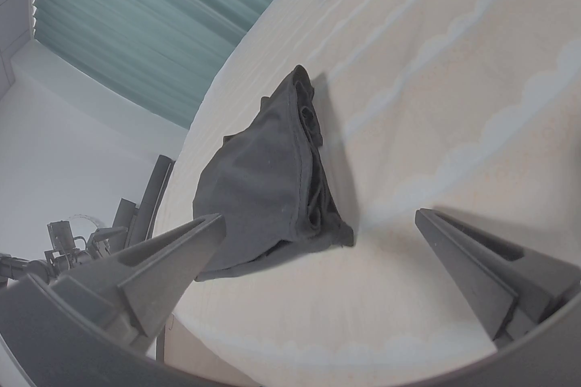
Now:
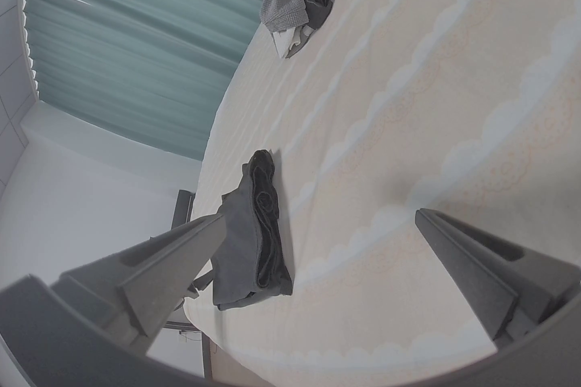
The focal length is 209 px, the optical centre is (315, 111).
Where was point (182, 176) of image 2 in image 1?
[165, 141]
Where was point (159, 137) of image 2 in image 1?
[149, 97]
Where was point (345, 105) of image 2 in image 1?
[438, 5]
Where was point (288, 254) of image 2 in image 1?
[344, 188]
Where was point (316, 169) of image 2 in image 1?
[399, 70]
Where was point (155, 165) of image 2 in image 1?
[140, 125]
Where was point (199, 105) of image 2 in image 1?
[197, 69]
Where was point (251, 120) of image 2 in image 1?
[271, 63]
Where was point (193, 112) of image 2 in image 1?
[189, 76]
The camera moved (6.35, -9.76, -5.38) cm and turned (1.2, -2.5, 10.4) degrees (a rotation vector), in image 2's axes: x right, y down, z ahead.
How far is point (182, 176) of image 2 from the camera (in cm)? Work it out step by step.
Same point in image 1: (165, 141)
Lens distortion: too large to triangulate
Estimated depth: about 230.2 cm
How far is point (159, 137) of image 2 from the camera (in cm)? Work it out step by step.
Same point in image 1: (149, 97)
Lens distortion: too large to triangulate
Estimated depth: about 219.2 cm
